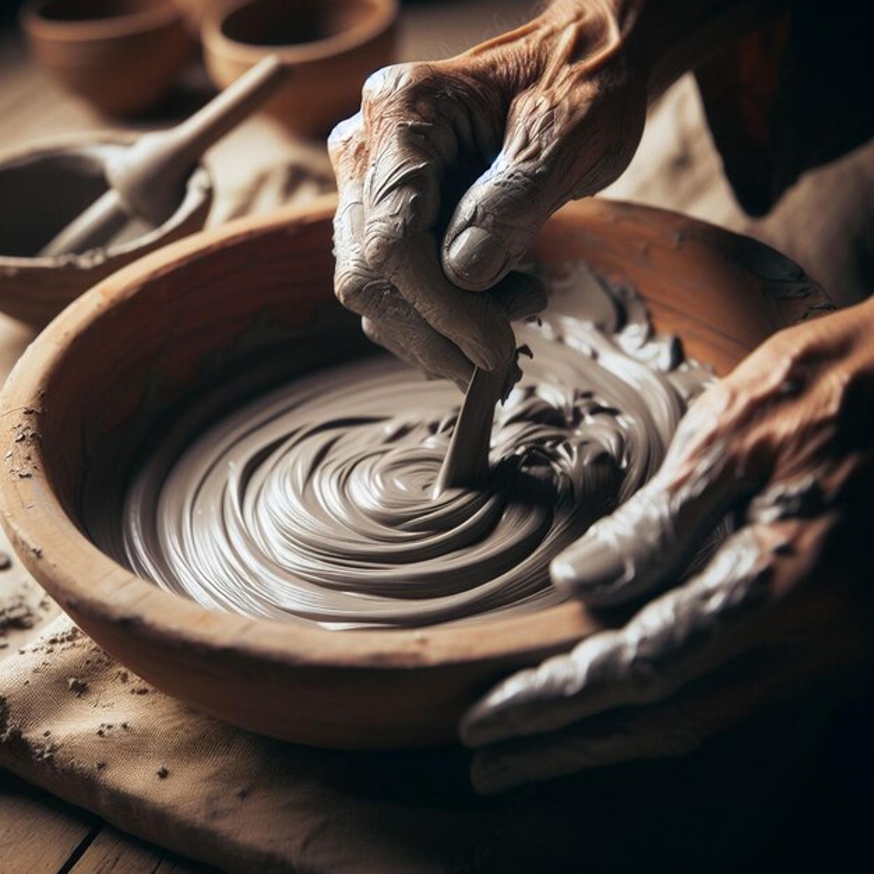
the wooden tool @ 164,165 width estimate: 3 cm
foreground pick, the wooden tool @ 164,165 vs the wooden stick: the wooden stick
